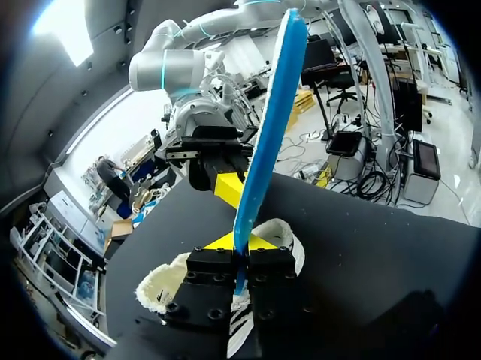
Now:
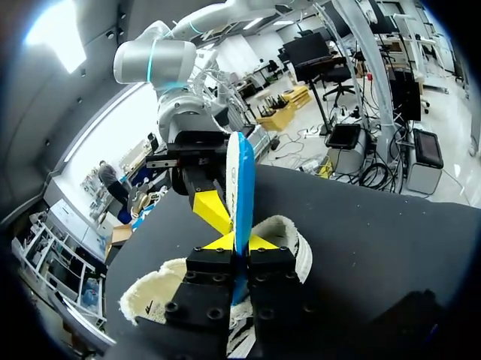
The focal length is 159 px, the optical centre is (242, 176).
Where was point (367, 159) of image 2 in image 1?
[366, 167]
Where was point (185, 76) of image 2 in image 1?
[196, 83]
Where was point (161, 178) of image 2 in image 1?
[164, 175]
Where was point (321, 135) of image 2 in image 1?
[322, 140]
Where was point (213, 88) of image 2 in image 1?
[218, 88]
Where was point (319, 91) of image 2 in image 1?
[322, 96]
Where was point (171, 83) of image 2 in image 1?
[184, 89]
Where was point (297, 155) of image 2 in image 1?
[298, 159]
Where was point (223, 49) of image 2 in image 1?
[230, 49]
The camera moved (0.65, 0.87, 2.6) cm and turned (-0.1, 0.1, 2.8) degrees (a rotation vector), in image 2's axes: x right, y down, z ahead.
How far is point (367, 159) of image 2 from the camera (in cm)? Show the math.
In image 1: (366, 167)
Lens distortion: too large to triangulate
Depth by eye ≈ 81.8 cm
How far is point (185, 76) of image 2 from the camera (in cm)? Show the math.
In image 1: (196, 83)
Lens distortion: too large to triangulate
Depth by eye ≈ 25.1 cm
